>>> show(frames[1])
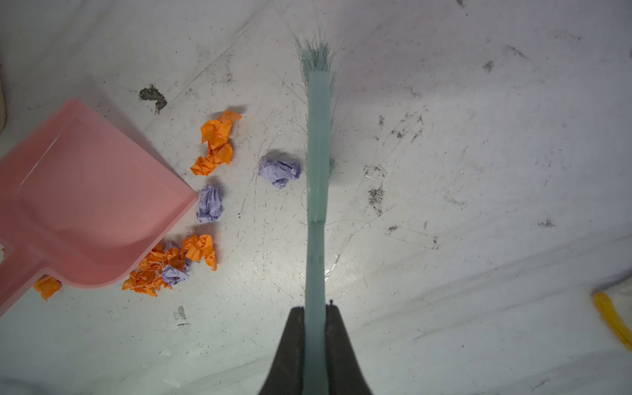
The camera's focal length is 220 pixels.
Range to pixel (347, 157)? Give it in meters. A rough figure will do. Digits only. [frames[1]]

0.22

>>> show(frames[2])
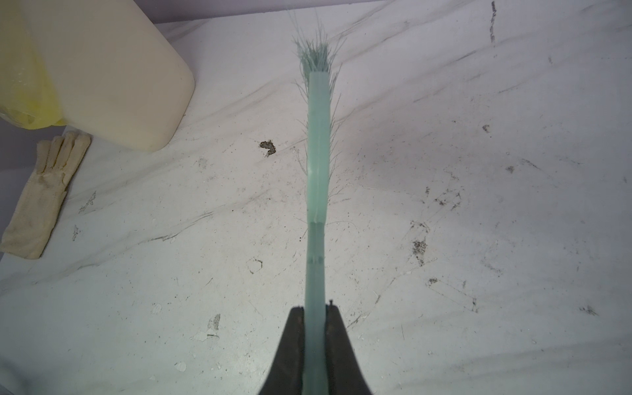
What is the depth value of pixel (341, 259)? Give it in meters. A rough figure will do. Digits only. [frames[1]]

0.24

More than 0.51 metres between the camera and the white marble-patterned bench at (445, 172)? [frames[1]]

no

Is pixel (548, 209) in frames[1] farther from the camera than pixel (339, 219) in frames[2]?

no

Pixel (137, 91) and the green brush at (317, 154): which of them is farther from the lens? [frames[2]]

pixel (137, 91)

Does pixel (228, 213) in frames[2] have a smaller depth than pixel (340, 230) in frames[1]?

no

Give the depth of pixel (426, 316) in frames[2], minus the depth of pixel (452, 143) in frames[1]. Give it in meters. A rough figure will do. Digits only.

0.04

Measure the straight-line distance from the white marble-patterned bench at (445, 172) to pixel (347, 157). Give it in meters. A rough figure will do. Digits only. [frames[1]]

0.09

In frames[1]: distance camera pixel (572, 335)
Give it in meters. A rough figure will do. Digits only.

0.22

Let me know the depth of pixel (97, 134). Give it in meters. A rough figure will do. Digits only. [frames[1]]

0.24

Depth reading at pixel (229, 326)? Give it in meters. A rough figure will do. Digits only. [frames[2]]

0.29

